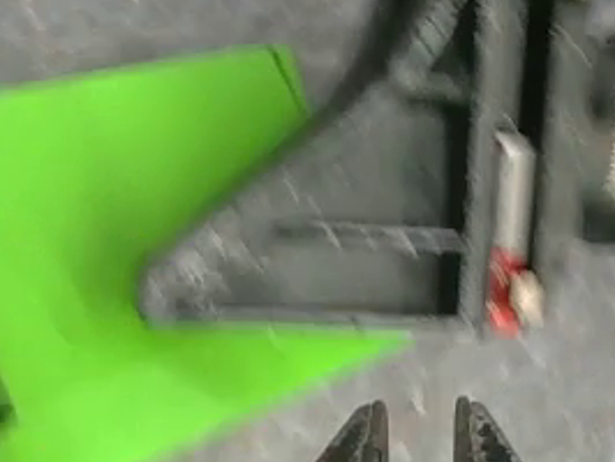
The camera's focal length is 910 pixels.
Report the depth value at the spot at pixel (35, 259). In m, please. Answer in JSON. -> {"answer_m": 0.236}
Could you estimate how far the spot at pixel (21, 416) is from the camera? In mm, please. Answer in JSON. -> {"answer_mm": 215}
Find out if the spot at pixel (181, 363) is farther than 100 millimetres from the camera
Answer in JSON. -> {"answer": true}
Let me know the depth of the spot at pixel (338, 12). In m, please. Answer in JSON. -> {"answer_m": 0.353}
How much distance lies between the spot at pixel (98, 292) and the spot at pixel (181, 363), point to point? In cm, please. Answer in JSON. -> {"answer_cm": 2.8}
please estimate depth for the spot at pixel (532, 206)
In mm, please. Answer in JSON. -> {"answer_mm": 223}
